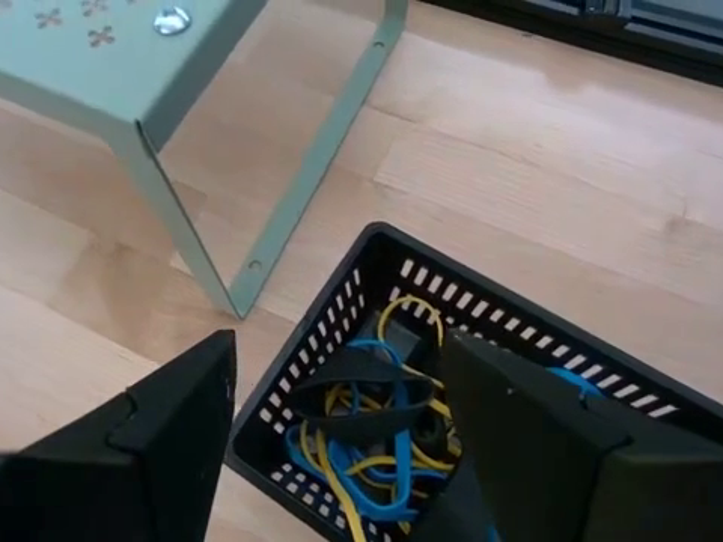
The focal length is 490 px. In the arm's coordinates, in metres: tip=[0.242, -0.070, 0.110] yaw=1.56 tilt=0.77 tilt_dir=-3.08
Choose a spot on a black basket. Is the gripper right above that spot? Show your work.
Black basket: pixel (389, 268)
Spot straight below the gripper: (341, 411)
Gap right in the image ≈ 0.023 m
Gap up in the image ≈ 0.060 m
Image right, in the arm's axes = (cos(yaw), sin(yaw)) = (cos(1.56), sin(1.56)) = (0.011, 1.000)
Image up, in the arm's axes = (-sin(yaw), cos(yaw)) = (-1.000, 0.011)
Move = gap right × image right + gap up × image up = 0.023 × (0.011, 1.000) + 0.060 × (-1.000, 0.011) = (-0.060, 0.024) m
Goal = tip + move = (0.242, -0.070) + (-0.060, 0.024) = (0.182, -0.046) m
Length of the move = √((-0.060)² + 0.024²) = 0.065 m
Lined up (within 0.02 m)? 0.065 ≥ 0.02, so no
